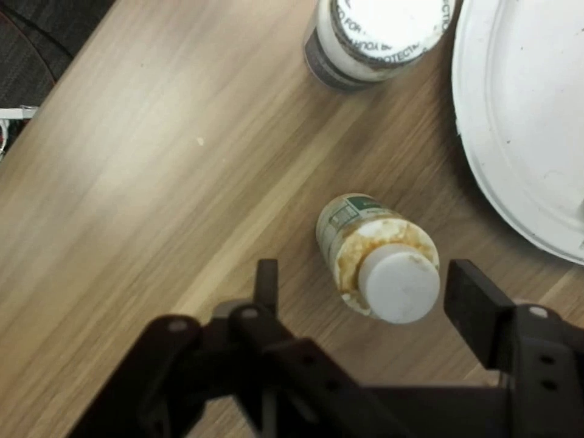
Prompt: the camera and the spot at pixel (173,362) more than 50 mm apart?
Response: Yes

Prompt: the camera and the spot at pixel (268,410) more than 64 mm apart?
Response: Yes

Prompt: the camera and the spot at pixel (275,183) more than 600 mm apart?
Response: No

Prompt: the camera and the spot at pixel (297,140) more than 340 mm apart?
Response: No

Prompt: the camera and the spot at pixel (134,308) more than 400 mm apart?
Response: No

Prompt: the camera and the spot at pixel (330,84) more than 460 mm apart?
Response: No

